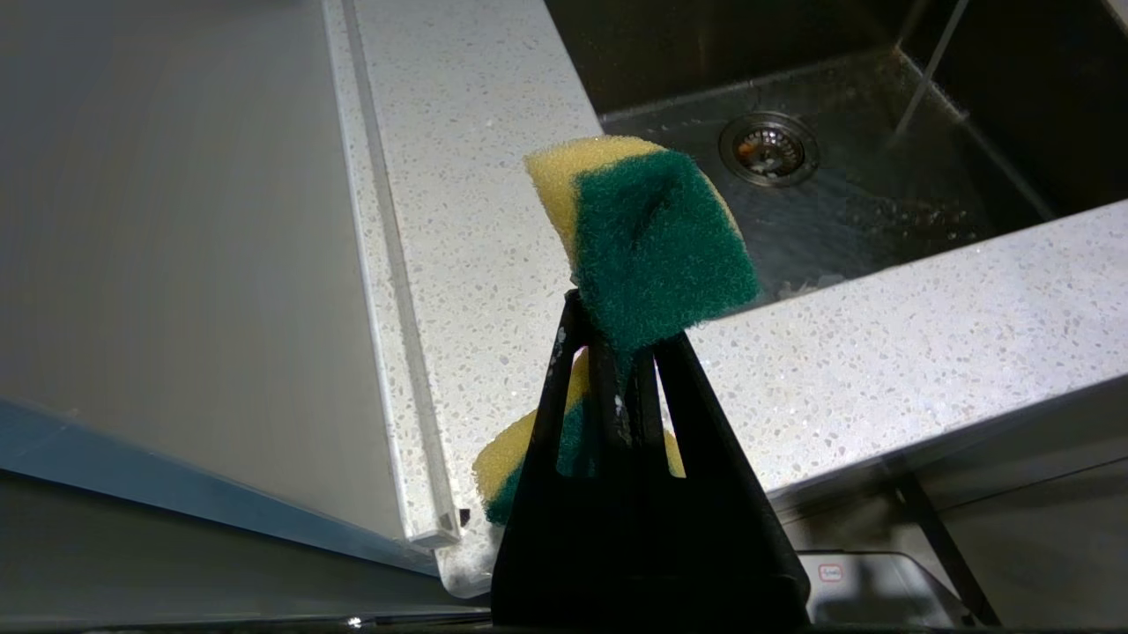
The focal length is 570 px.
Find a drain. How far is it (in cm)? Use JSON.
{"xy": [769, 148], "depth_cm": 67.9}
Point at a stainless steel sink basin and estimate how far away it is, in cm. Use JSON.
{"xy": [769, 84], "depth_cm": 71.5}
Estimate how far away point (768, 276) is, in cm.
60.4
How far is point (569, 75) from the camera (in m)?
0.434
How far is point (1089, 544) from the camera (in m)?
0.717
